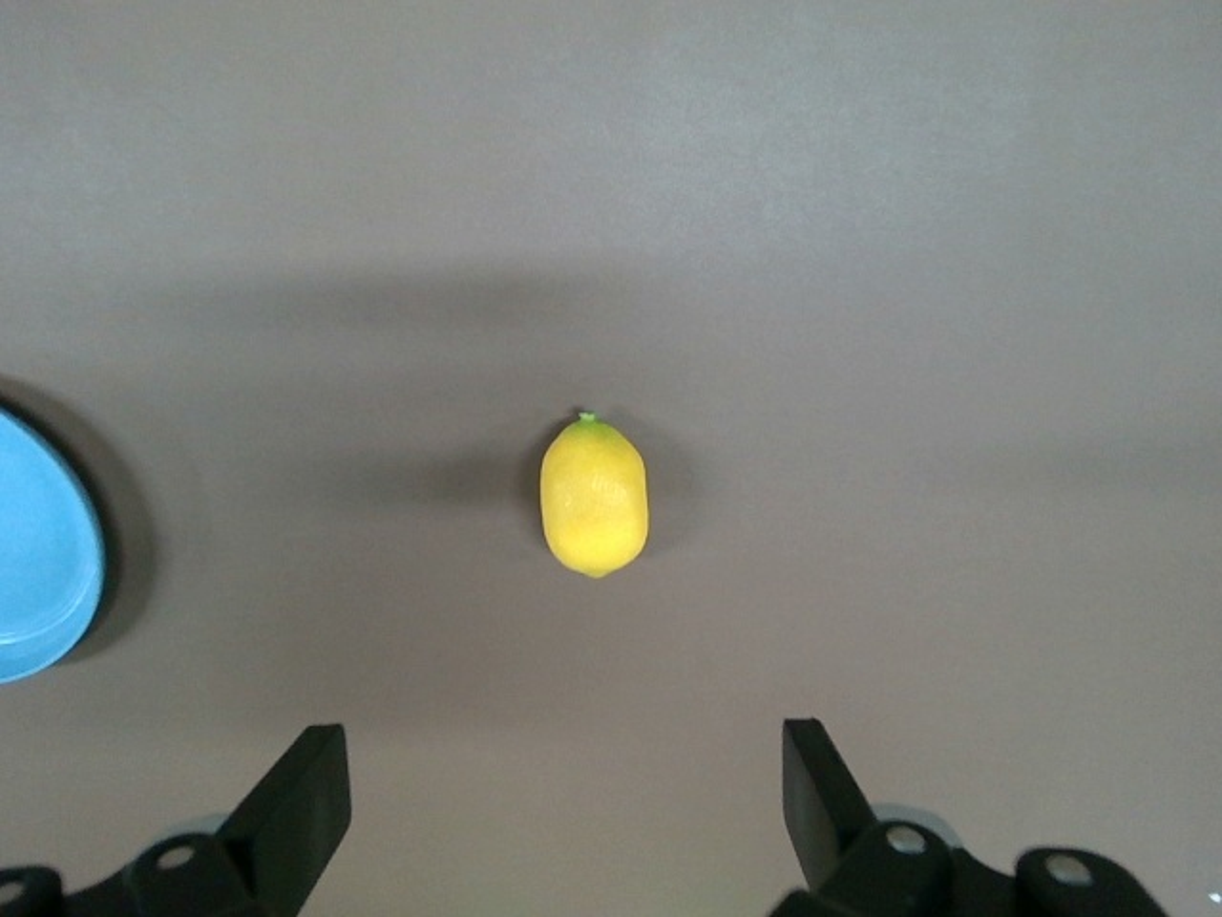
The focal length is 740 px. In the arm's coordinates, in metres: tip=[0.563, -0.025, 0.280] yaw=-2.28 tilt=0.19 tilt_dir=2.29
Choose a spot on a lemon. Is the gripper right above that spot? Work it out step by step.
Lemon: at (592, 476)
Where the gripper would land: (602, 434)
Error right in the picture ≈ -0.005 m
Error up in the picture ≈ -0.017 m
Picture right, in the arm's axes = (cos(yaw), sin(yaw)) = (cos(-2.28), sin(-2.28)) = (-0.651, -0.759)
Picture up, in the arm's axes = (-sin(yaw), cos(yaw)) = (0.759, -0.651)
Move = error right * picture right + error up * picture up = -0.005 * (-0.651, -0.759) + (-0.017) * (0.759, -0.651) = (-0.010, 0.015) m
Goal = tip + move = (0.563, -0.025) + (-0.010, 0.015) = (0.553, -0.010) m
Distance to move = sqrt((-0.010)^2 + 0.015^2) = 0.018 m
Lined up (within 0.02 m)? 0.018 < 0.02, so yes
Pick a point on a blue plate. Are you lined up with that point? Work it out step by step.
Blue plate: at (52, 549)
Where the gripper would land: (602, 434)
Error right in the picture ≈ -0.338 m
Error up in the picture ≈ -0.077 m
Picture right, in the arm's axes = (cos(yaw), sin(yaw)) = (cos(-2.28), sin(-2.28)) = (-0.651, -0.759)
Picture up, in the arm's axes = (-sin(yaw), cos(yaw)) = (0.759, -0.651)
Move = error right * picture right + error up * picture up = -0.338 * (-0.651, -0.759) + (-0.077) * (0.759, -0.651) = (0.162, 0.307) m
Goal = tip + move = (0.563, -0.025) + (0.162, 0.307) = (0.725, 0.282) m
Distance to move = sqrt(0.162^2 + 0.307^2) = 0.347 m
Lined up (within 0.02 m)? 0.347 >= 0.02, so no
